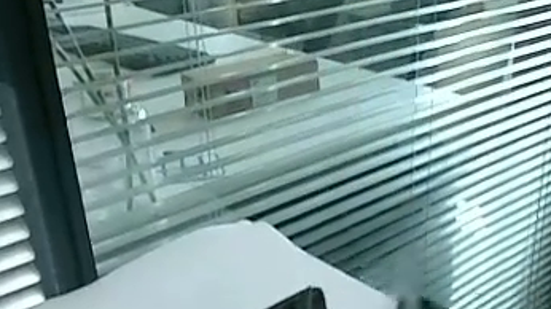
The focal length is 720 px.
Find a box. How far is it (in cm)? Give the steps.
Location: (236, 85)
Edge pixels: (243, 53), (257, 106)
Size in the image = √((257 - 243)² + (106 - 53)²) = 55 px
Real size ≈ 5.6 cm
Depth = focal length × real size / size in the image = 720 × 5.6 / 55 = 73.3 cm
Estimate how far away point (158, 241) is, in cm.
71.7
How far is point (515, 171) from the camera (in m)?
1.075
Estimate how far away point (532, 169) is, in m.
1.103
